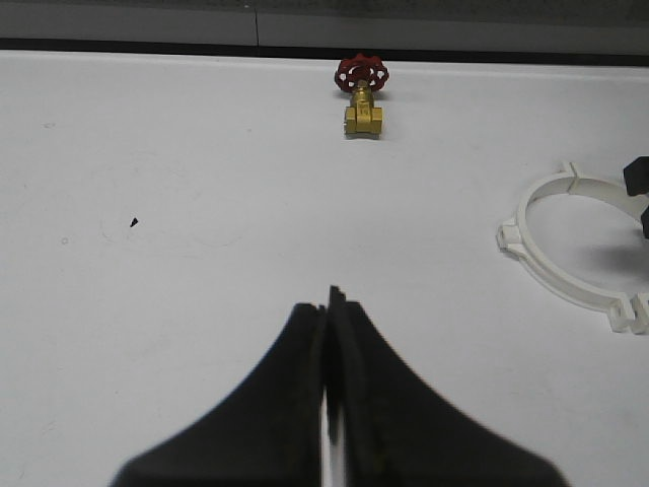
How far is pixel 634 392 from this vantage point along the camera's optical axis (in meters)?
0.332

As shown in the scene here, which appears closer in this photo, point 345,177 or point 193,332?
point 193,332

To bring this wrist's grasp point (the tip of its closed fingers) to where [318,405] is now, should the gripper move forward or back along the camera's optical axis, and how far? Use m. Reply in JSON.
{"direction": "back", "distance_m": 0.029}

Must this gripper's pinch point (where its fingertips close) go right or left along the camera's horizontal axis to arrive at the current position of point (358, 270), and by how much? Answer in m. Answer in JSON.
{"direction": "right", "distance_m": 0.026}

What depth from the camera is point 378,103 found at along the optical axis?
504 mm

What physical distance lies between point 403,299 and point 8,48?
481 millimetres

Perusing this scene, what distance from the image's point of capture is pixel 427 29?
52.8 centimetres

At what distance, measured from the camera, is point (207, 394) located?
0.318 meters

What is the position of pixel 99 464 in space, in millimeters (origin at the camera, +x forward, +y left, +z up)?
(291, 130, -139)

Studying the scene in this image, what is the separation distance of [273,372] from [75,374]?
0.962 ft

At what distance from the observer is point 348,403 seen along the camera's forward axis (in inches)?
2.87

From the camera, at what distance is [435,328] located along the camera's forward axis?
35.4 cm

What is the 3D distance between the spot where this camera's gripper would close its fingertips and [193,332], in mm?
248

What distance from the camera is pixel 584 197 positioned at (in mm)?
441

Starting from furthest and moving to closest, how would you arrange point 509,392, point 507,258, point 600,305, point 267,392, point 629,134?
point 629,134 → point 507,258 → point 600,305 → point 509,392 → point 267,392

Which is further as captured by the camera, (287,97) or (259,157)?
(287,97)

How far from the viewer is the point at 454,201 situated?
42.8cm

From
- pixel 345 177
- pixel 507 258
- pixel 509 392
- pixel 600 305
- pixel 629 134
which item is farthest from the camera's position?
pixel 629 134

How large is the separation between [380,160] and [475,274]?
5.34 inches

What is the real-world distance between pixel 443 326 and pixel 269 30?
0.352 meters

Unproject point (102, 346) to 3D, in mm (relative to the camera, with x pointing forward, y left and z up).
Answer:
(335, 148, -82)

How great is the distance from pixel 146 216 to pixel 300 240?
0.125m

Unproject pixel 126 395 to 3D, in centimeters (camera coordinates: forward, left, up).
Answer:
(31.6, 12.5, -10.8)

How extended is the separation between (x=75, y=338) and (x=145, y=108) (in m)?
0.236

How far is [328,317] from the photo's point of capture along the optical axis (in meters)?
0.105

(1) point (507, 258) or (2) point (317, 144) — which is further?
(2) point (317, 144)

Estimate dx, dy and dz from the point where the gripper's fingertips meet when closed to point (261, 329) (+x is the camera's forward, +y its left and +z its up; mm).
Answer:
(231, 44, -41)
